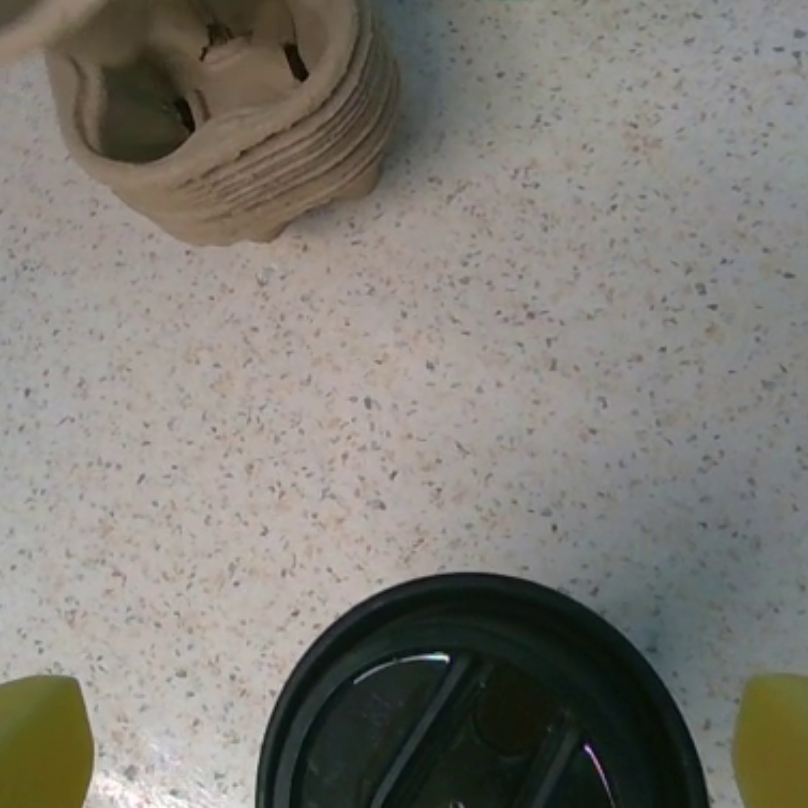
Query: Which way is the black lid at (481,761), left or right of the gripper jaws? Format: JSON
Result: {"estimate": "right"}
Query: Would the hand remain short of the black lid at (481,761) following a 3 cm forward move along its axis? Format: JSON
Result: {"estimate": true}
